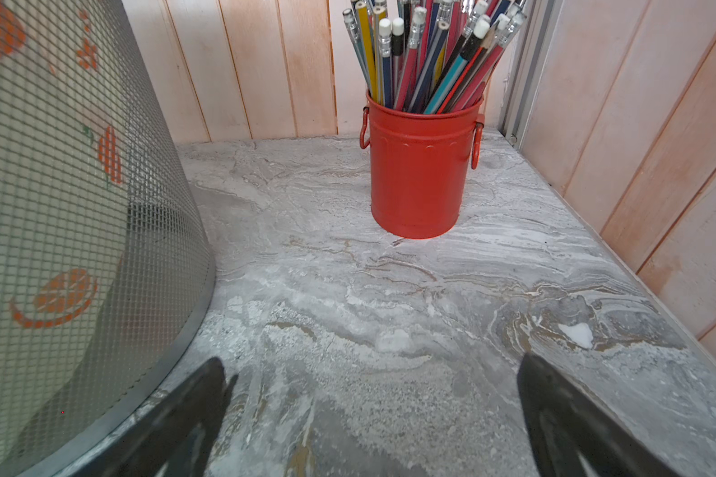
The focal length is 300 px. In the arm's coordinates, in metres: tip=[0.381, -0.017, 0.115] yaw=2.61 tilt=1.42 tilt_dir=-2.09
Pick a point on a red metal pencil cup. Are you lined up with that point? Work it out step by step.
Red metal pencil cup: pixel (418, 174)
Where the gripper would land if it went straight down: below the image
Offset right in the image ~ 0.031 m
Offset up in the image ~ 0.169 m
Image right, in the arm's axes = (cos(yaw), sin(yaw)) = (cos(2.61), sin(2.61)) = (-0.862, 0.507)
Image up, in the arm's axes = (-sin(yaw), cos(yaw)) = (-0.507, -0.862)
Move = offset right * image right + offset up * image up = 0.031 * (-0.862, 0.507) + 0.169 * (-0.507, -0.862) = (-0.112, -0.130) m
New position = tip + move = (0.381, -0.017) + (-0.112, -0.130) = (0.269, -0.147) m
Distance to move = sqrt((-0.112)**2 + (-0.130)**2) = 0.172 m
Lined up (within 0.02 m)? 0.172 >= 0.02, so no
